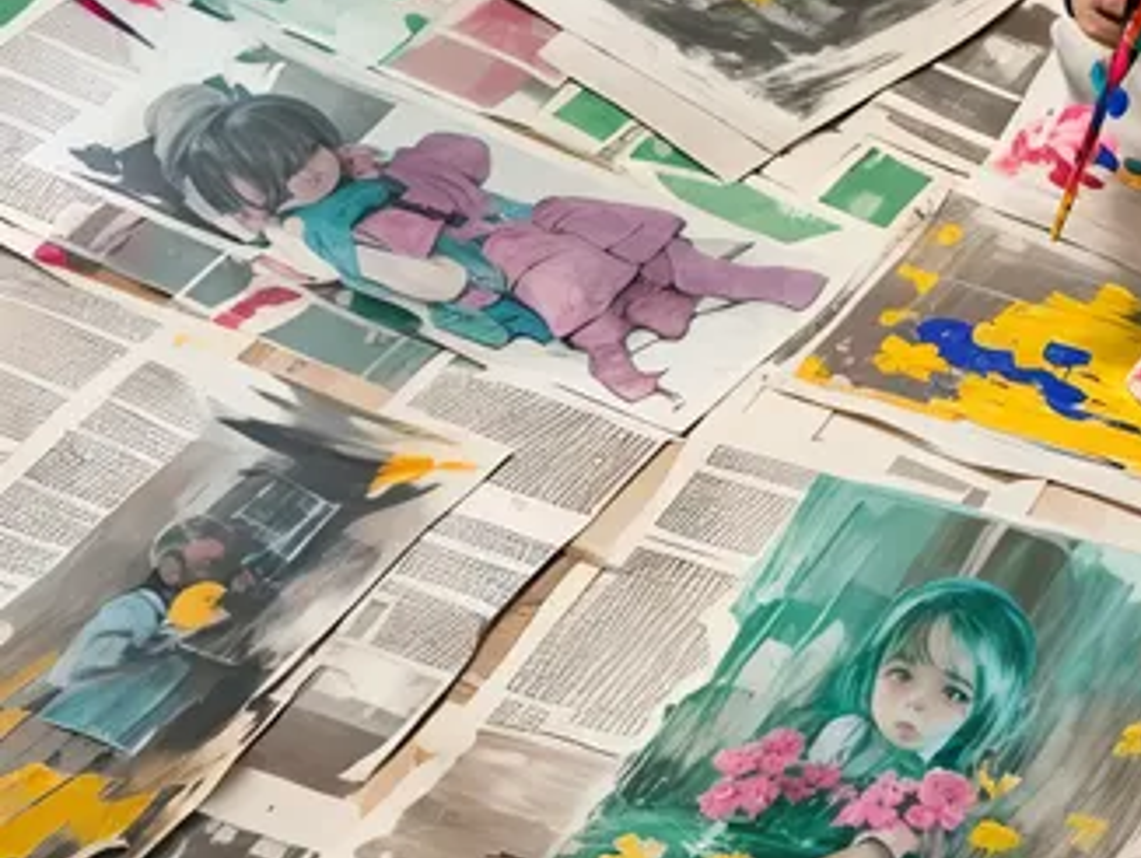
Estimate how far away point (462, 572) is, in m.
1.471
